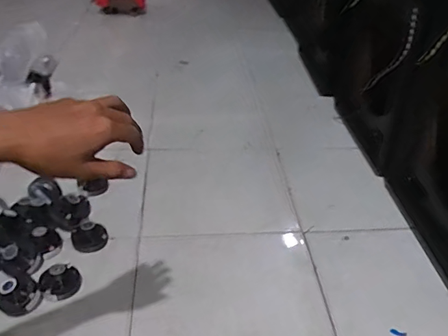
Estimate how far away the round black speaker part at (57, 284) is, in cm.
95.0
